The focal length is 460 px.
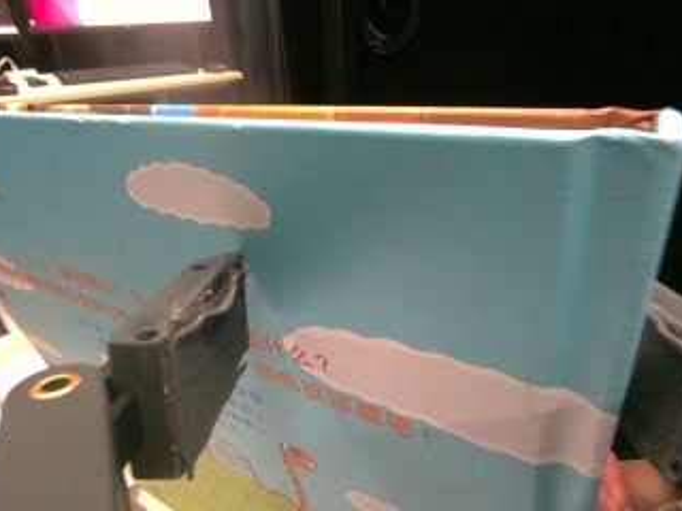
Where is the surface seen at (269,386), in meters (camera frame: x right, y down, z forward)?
(-0.022, 0.041, 0.144)

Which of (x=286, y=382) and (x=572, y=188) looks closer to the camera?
(x=572, y=188)

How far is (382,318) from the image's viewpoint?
0.279 feet

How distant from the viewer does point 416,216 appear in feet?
0.229

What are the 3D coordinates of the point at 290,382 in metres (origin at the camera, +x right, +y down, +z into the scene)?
(-0.014, 0.035, 0.130)

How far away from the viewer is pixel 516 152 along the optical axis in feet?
0.187

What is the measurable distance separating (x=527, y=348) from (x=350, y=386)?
0.153ft

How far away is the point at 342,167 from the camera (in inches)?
2.88

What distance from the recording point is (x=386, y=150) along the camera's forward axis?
6.7 cm

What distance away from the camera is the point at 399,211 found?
0.071 m

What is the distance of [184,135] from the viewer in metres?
0.090

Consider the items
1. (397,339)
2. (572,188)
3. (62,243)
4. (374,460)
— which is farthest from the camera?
(62,243)

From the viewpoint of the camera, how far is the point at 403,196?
70 mm

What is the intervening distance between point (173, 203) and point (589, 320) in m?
0.089

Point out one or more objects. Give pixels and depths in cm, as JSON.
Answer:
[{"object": "upright book", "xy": [420, 277], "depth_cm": 7.5}]

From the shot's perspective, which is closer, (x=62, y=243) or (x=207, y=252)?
(x=207, y=252)

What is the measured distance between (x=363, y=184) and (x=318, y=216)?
0.040 feet

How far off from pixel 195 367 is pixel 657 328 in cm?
7.7
